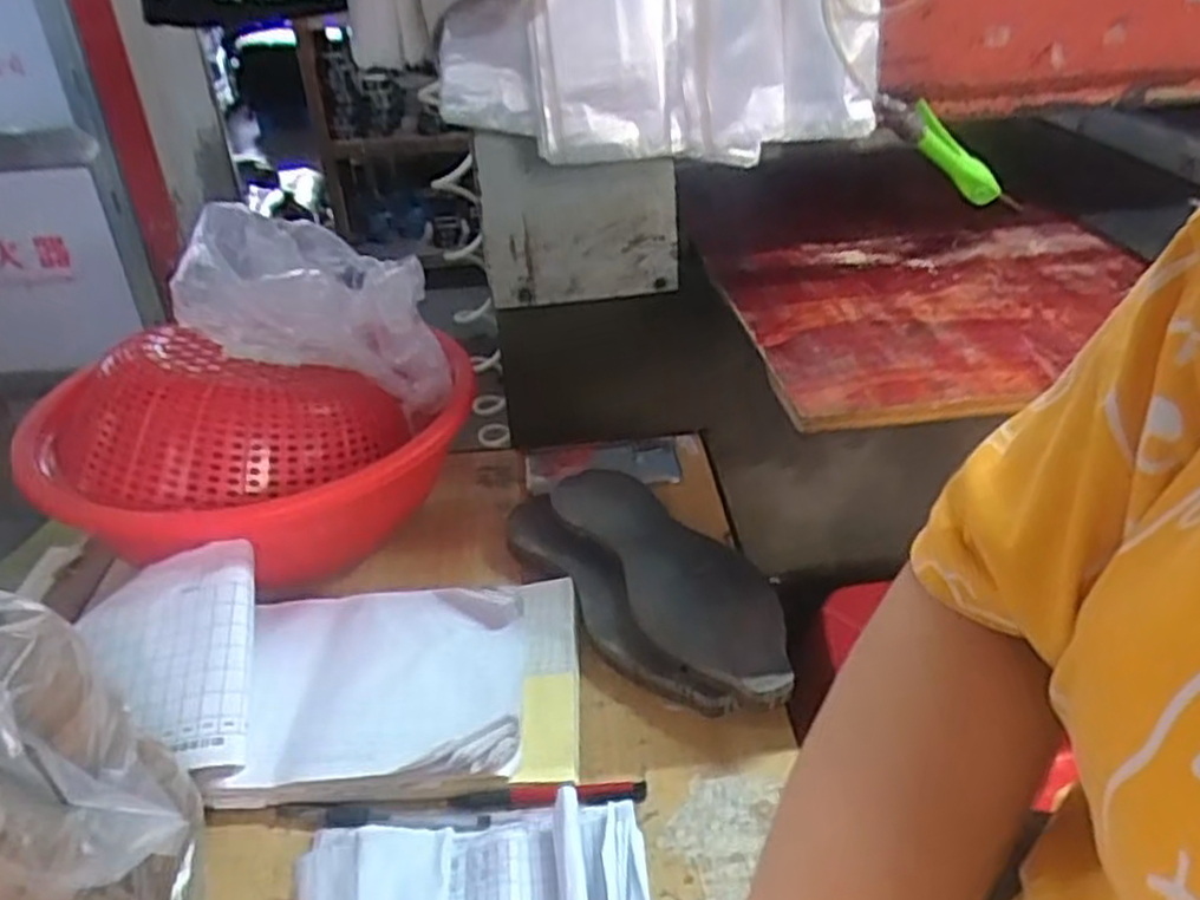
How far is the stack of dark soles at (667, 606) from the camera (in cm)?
77.3
